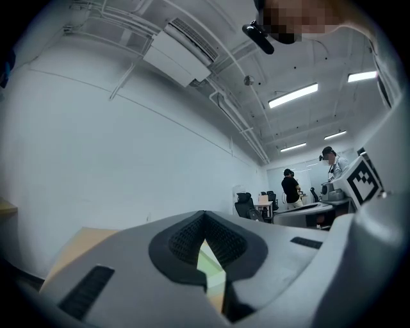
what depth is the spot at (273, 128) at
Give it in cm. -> 376.2 cm.
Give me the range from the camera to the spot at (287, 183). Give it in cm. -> Somewhere near 201.2 cm.
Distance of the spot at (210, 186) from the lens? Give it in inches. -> Roughly 65.1 in from the viewpoint.
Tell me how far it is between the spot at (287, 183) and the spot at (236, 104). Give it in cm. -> About 239.8 cm apart.
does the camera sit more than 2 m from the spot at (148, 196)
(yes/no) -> No.
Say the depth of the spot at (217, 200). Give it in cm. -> About 171.2 cm.
